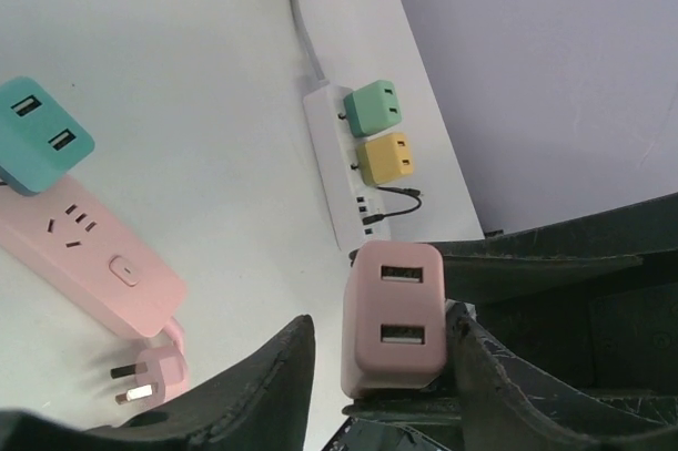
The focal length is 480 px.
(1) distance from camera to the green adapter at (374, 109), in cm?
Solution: roughly 44.1 centimeters
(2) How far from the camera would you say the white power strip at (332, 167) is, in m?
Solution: roughly 0.455 meters
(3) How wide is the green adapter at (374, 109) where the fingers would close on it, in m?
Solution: roughly 0.051 meters
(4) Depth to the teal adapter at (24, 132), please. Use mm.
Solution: roughly 203 millimeters
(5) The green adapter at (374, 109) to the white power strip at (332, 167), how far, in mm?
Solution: roughly 67 millimeters
